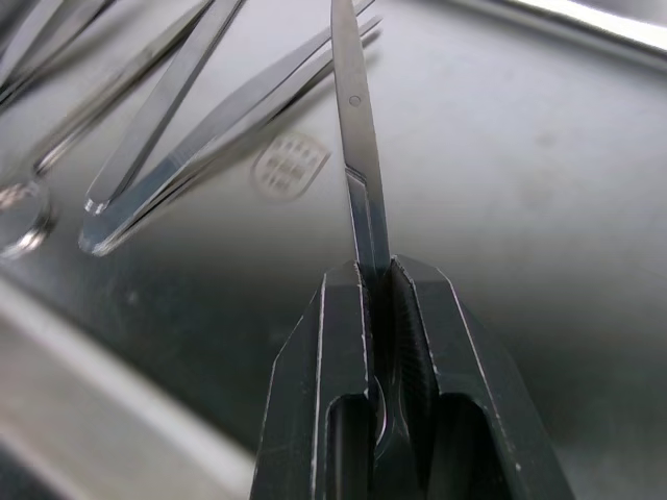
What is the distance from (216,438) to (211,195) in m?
0.070

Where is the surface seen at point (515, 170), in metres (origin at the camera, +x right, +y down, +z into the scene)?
(0.055, -0.023, 0.122)

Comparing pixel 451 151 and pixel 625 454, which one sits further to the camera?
pixel 451 151

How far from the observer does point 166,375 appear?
0.110 meters

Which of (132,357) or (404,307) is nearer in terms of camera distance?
(404,307)

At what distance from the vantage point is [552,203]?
0.385 feet

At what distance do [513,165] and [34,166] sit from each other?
16.4 centimetres

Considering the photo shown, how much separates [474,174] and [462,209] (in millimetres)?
13

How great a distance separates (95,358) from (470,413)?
0.106m

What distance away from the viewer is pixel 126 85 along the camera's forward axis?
15.7 centimetres

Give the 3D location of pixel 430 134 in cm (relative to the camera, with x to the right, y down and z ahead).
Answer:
(3.1, -3.6, 13.0)

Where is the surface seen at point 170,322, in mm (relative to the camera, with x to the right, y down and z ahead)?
(-46, 22, 116)

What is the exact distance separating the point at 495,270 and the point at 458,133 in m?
0.046

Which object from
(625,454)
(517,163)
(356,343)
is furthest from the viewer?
(517,163)

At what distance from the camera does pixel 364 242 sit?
3.93 inches

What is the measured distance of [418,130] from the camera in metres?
0.131

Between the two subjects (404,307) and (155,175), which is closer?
(404,307)

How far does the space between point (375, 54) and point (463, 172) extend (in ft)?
0.178

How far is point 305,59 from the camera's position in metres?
0.140

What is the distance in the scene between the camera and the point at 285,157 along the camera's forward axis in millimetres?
129

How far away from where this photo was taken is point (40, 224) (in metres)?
0.135

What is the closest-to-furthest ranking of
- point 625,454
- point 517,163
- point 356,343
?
1. point 356,343
2. point 625,454
3. point 517,163

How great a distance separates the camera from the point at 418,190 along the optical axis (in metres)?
0.123
